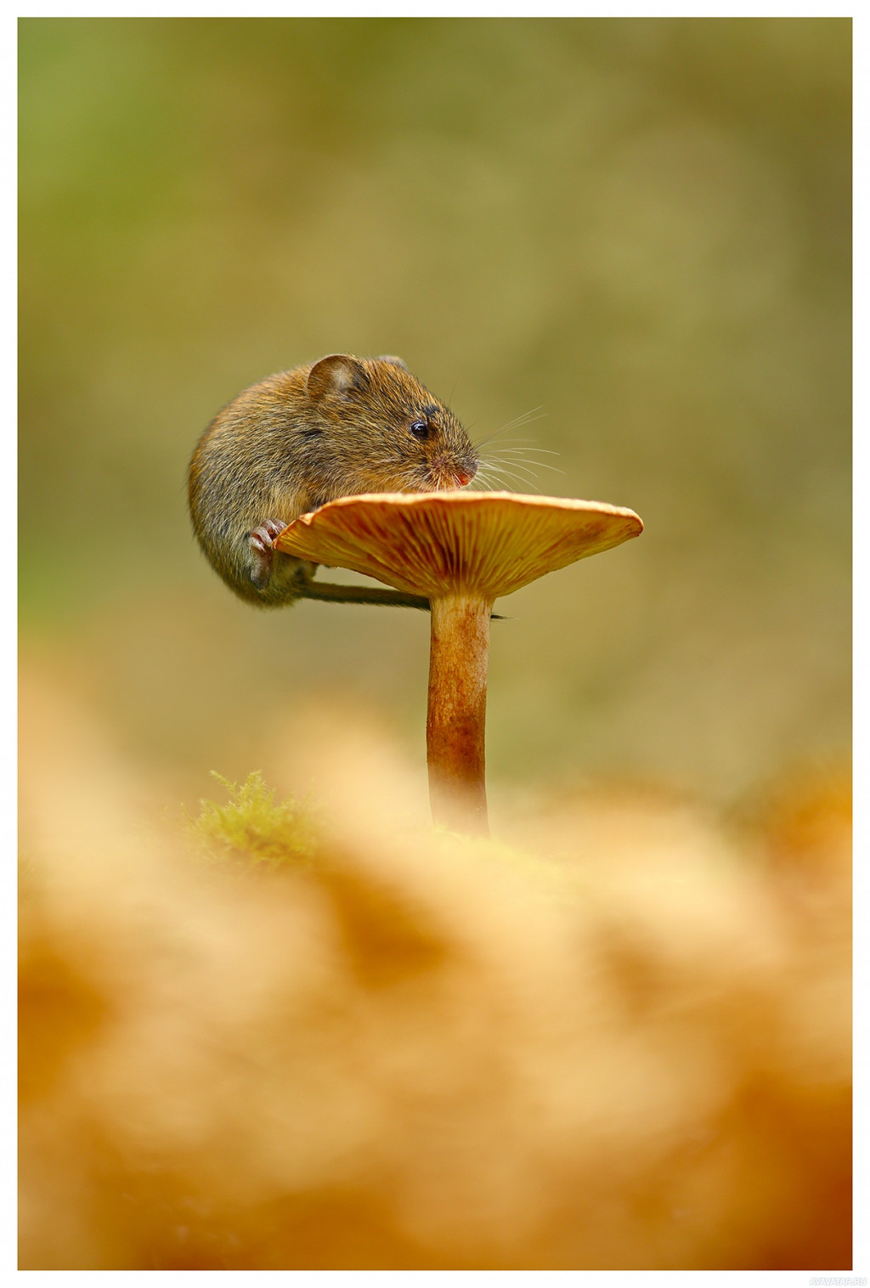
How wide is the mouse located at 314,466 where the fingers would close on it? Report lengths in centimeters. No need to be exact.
around 4 cm

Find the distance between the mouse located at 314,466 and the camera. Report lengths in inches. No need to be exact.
around 9 in

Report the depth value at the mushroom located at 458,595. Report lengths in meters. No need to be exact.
around 0.20 m

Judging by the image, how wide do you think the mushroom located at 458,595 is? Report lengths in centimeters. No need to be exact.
around 5 cm

